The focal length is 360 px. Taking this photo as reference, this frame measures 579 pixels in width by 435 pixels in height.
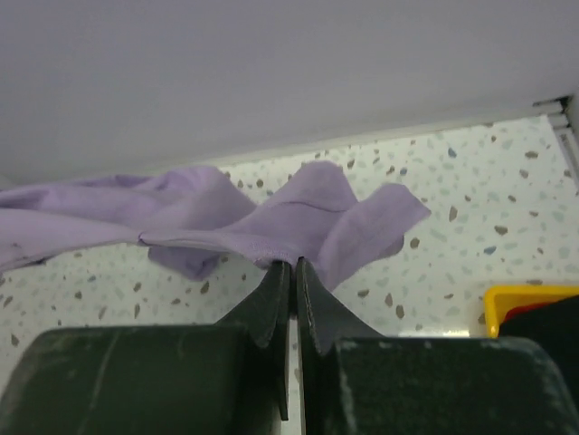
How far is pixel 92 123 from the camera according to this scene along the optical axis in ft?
2.135

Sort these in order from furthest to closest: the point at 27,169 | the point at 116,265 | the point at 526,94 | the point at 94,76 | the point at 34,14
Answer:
the point at 27,169
the point at 116,265
the point at 526,94
the point at 94,76
the point at 34,14

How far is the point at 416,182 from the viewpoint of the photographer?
614 mm

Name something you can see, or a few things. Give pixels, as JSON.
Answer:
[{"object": "cloth", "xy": [298, 217]}]

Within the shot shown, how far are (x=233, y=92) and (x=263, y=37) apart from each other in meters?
0.118

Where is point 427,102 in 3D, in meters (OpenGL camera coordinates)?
(0.230, 0.212, -0.624)

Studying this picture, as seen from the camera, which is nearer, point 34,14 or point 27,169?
point 34,14

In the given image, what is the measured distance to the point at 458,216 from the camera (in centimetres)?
57.3

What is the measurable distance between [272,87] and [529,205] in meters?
0.451

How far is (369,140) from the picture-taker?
671mm

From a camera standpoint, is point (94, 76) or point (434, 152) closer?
point (94, 76)

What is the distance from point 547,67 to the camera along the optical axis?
1.838ft

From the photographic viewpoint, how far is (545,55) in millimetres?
540

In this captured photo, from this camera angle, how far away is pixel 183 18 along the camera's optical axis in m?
0.471

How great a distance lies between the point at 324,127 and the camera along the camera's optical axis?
0.675m

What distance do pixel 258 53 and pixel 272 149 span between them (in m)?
0.218

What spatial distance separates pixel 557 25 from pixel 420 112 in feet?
0.723

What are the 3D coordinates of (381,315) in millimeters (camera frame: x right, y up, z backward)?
(128, -140, -539)
